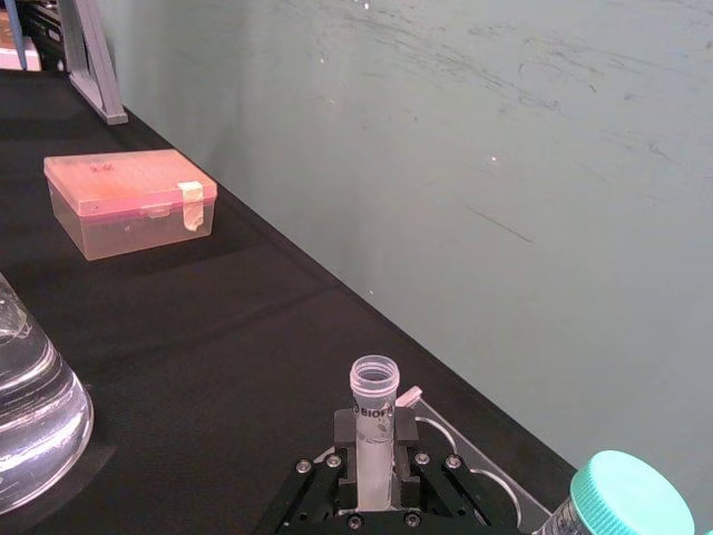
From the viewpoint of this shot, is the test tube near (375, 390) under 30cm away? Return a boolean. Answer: True
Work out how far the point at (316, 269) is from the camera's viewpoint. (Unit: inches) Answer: 16.6
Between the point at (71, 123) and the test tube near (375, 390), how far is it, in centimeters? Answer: 58.3
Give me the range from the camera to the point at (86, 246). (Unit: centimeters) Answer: 34.5
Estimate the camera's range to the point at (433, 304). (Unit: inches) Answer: 31.9
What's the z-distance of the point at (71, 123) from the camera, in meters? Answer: 0.544
